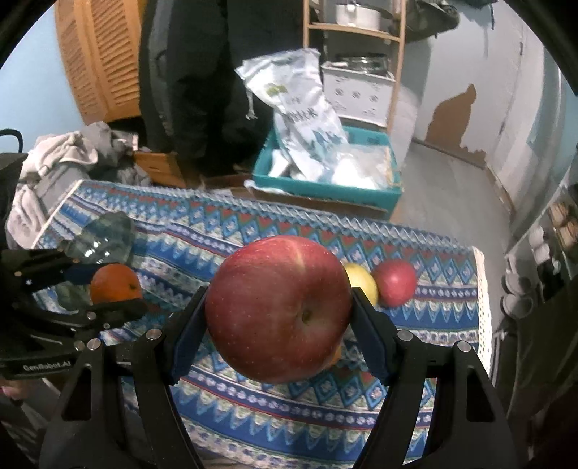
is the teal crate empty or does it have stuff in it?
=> has stuff in it
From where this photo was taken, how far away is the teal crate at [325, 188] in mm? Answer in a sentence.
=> From the viewpoint of this photo, the teal crate at [325, 188] is 475 millimetres away.
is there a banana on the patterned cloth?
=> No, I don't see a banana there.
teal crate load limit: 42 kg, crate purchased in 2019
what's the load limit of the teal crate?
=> 42 kg
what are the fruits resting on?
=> They're on a blue and white patterned cloth with floral bands.
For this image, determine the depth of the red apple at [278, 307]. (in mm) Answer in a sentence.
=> Along the camera's viewing axis, the red apple at [278, 307] is 76 millimetres out.
